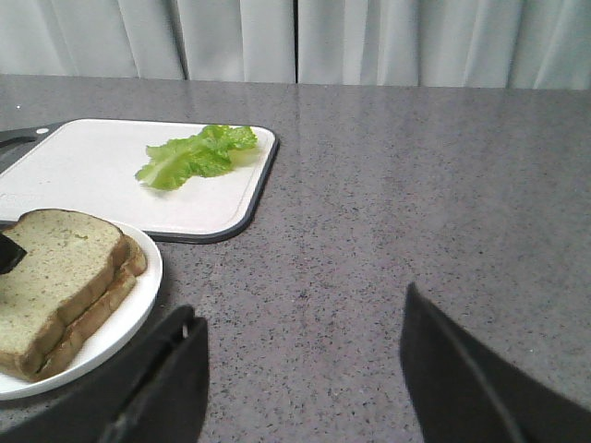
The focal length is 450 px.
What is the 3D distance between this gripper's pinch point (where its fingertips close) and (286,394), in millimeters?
208

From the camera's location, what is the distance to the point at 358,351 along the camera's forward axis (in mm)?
330

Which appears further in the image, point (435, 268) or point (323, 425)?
point (435, 268)

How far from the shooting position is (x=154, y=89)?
761 millimetres

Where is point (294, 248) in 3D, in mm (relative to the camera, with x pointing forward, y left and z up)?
(425, -1, -35)

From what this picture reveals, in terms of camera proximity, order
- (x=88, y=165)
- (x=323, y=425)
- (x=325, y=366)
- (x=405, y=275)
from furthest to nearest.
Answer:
(x=88, y=165) > (x=405, y=275) > (x=325, y=366) > (x=323, y=425)

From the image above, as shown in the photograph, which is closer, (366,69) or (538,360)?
(538,360)

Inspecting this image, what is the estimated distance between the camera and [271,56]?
0.755 m

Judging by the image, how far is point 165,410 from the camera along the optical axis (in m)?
0.086

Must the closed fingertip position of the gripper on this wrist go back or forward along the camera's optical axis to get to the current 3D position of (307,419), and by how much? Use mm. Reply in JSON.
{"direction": "forward", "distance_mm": 173}

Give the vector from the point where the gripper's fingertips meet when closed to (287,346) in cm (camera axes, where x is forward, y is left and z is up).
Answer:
(21.8, 0.7, -6.8)

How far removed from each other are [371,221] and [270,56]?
417mm

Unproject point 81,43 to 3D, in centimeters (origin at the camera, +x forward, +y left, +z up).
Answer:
(78.4, 36.1, 28.6)

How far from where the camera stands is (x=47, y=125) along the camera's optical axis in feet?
2.098

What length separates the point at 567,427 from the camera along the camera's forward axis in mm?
62

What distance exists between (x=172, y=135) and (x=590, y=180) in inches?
19.90

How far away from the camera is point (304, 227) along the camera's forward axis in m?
0.451

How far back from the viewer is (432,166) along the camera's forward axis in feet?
1.766

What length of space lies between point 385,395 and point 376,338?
46mm

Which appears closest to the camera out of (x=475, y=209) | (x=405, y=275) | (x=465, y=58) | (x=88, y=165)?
(x=405, y=275)

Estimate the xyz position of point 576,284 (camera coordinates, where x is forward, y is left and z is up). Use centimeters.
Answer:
(37.9, -23.4, -6.1)

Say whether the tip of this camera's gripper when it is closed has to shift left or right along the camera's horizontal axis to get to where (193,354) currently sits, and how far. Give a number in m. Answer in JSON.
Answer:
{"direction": "left", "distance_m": 0.025}

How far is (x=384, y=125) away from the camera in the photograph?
63.2 centimetres

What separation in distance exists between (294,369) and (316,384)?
0.019m

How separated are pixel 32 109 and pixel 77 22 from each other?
173 mm

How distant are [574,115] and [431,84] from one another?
21.2 cm

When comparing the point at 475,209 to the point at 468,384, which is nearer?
the point at 468,384
